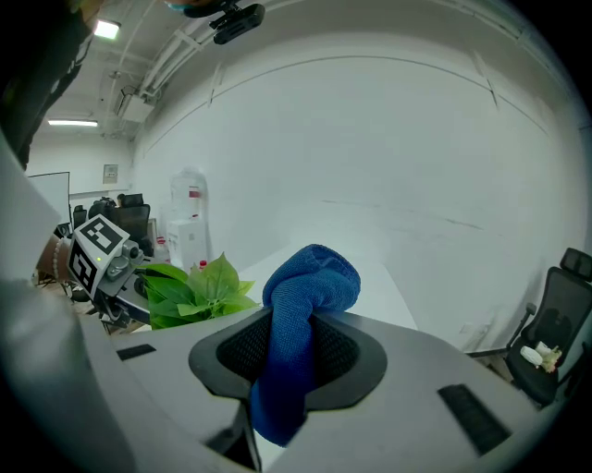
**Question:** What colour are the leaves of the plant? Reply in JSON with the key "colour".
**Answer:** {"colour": "green"}

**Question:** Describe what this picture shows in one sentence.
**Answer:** A gripper with two dark-lined jaws holds a bunched-up blue cloth in a white-walled office, with a leafy green plant and another device bearing black-and-white markers nearby.

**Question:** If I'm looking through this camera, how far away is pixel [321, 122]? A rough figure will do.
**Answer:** 28 inches

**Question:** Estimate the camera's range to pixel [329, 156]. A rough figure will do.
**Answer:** 29 inches

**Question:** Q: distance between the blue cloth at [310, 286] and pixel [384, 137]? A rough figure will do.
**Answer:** 36 inches

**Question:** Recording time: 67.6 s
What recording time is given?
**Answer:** The recording time given is 67.6 s.

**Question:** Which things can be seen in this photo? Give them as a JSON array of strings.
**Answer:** ["blue cloth", "gripper jaws", "green plant", "device with black-and-white markers", "office chairs", "water dispenser", "white wall", "ceiling lights"]

